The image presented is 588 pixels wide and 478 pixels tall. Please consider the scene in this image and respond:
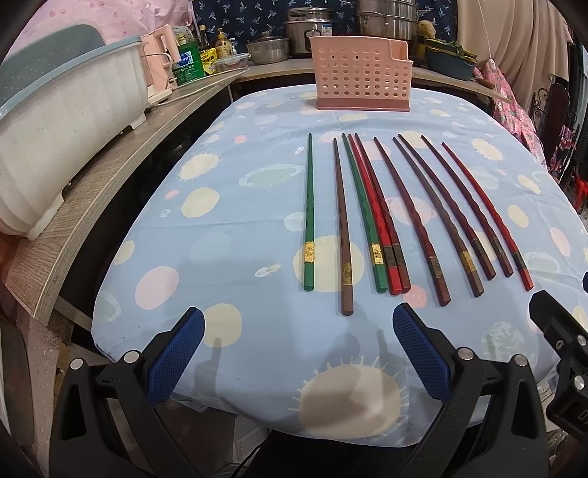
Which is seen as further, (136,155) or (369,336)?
(136,155)

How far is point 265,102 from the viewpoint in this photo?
17.70 inches

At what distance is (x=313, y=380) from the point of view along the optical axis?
120 mm

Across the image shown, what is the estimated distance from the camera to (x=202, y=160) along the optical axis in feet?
1.011

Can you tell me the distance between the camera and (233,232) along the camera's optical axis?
207 millimetres

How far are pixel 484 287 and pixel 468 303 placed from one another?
24mm

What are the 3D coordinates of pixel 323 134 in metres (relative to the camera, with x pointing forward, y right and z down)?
(0.304, 0.042, -0.148)

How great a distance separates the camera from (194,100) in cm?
36.3

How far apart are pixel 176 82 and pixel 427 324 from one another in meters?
0.905

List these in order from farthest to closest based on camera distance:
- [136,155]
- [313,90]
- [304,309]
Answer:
[313,90] > [136,155] > [304,309]

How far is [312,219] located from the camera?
20.2 centimetres

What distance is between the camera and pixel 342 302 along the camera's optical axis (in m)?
0.148

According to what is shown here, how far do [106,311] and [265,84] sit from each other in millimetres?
759

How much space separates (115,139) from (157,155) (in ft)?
0.602

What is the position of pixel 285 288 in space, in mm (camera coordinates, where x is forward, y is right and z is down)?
(164, -6, 35)

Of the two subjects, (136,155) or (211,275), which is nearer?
(211,275)

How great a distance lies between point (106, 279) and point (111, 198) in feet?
0.303

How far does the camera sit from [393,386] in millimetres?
108

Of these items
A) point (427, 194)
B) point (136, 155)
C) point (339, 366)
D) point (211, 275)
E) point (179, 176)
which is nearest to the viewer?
point (339, 366)

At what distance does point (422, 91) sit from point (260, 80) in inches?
19.94

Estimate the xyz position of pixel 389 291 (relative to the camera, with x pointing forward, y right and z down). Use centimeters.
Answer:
(15.0, 6.7, 3.7)

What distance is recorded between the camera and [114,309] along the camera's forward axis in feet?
0.539

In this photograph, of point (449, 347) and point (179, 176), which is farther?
point (179, 176)
